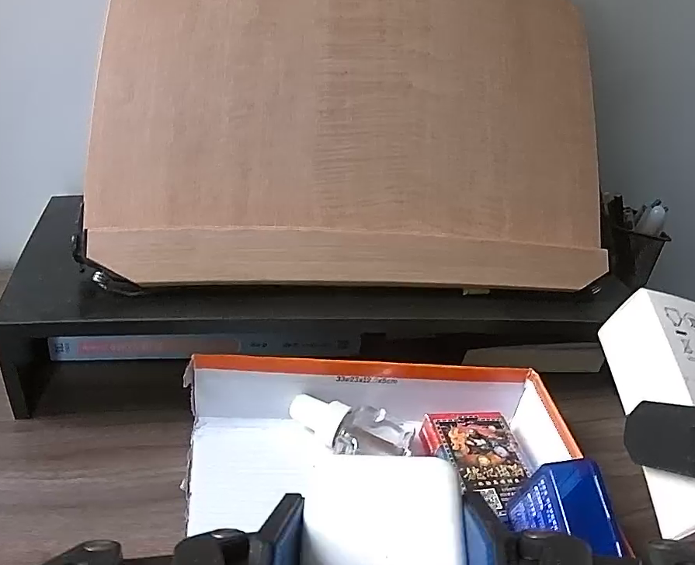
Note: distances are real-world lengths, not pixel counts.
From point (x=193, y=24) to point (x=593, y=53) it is 379mm.
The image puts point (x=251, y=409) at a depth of 351mm.
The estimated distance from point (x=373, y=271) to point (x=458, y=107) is 143mm.
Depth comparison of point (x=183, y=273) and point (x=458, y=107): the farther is point (x=458, y=107).
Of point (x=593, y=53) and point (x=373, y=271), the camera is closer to point (x=373, y=271).
